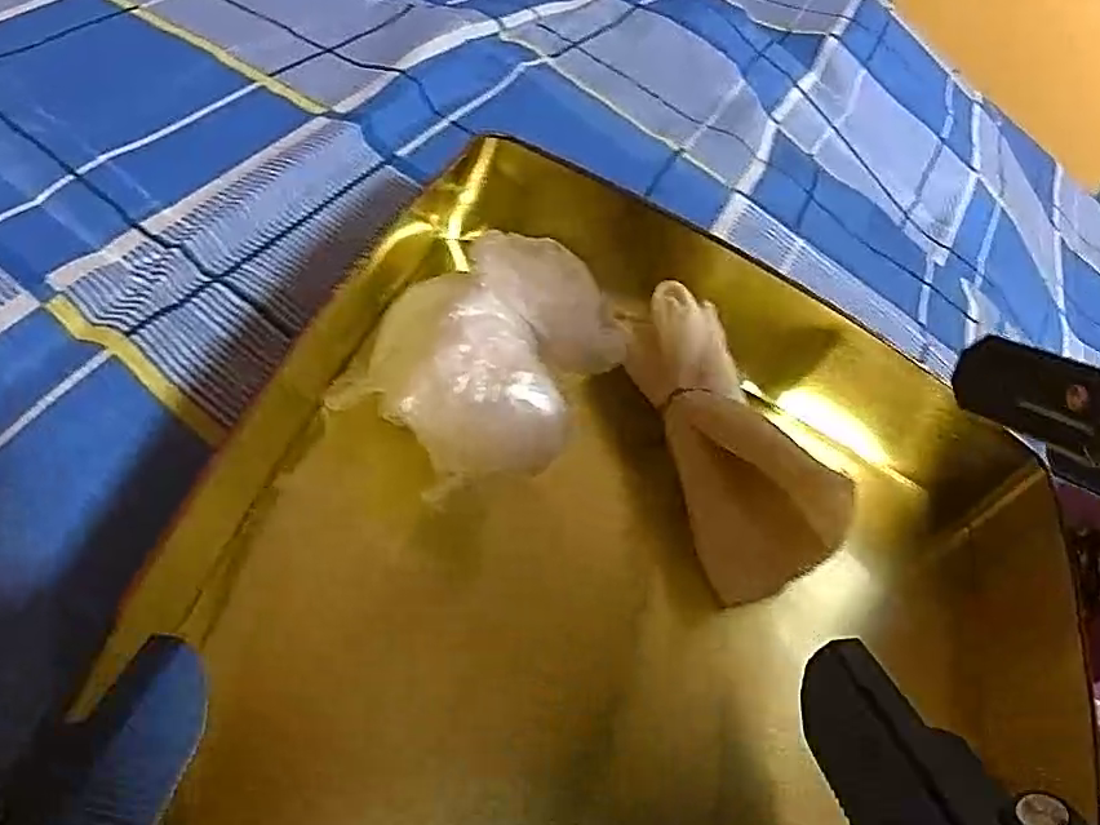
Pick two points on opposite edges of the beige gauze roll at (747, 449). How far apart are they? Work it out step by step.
Real size ~ 10.1 cm
Opposite edges: (687, 291), (796, 577)
Apparent size = sqrt((796 - 687)**2 + (577 - 291)**2) = 306 px
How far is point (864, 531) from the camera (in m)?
0.291
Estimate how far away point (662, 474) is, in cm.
26.4
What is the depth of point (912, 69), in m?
0.614
